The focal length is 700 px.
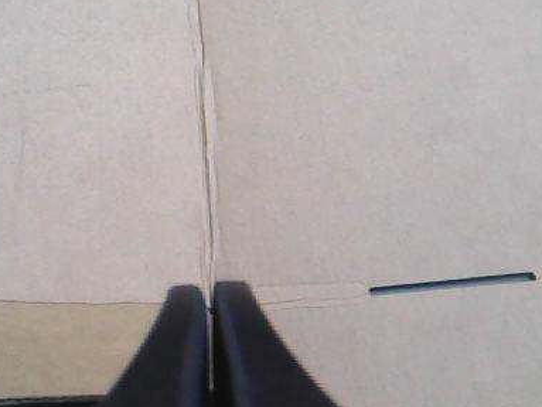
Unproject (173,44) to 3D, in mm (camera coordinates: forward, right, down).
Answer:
(303, -43, -71)

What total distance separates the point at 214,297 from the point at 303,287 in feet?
0.51

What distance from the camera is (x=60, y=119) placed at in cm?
27.8

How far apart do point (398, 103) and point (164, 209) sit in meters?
0.10

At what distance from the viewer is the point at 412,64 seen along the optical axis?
0.30 m

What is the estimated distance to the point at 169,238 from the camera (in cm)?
26.8

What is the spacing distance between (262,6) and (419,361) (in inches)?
6.46

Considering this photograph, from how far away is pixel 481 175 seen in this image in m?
0.28

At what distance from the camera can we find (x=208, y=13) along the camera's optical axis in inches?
12.30

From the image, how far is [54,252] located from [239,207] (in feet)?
0.24

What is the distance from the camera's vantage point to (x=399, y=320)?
25.6 cm

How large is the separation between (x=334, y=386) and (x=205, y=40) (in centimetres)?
15.6

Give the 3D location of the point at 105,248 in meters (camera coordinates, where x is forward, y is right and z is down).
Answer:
(0.259, -0.062, 0.017)

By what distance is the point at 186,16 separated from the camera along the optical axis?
31.0 centimetres

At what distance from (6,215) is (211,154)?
0.275ft

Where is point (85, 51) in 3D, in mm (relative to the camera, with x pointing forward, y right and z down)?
(296, -81, -67)

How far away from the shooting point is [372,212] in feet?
0.89

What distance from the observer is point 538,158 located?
0.28 m
